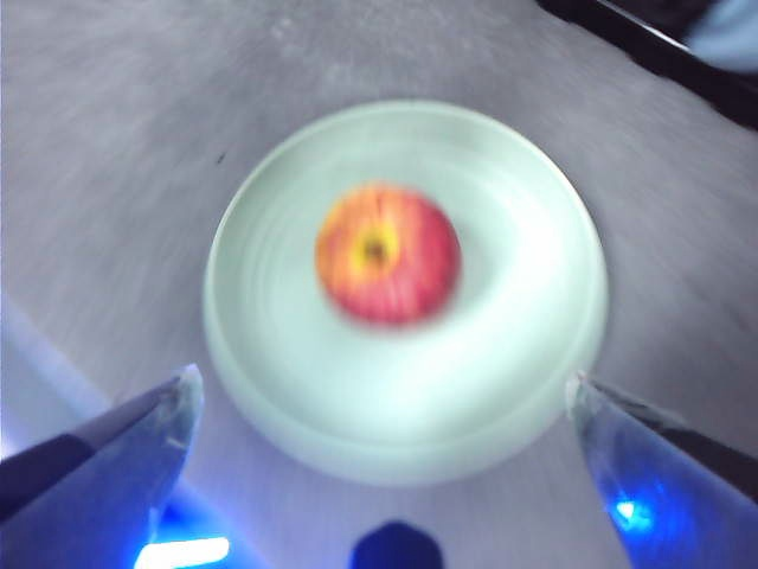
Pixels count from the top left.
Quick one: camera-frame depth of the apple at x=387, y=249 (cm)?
It's roughly 23 cm from the lens.
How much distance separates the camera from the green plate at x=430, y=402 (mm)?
The green plate at x=430, y=402 sits about 272 mm away.
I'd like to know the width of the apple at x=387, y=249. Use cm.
Around 7 cm across.
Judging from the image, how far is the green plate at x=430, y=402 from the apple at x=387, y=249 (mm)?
Looks like 89 mm.
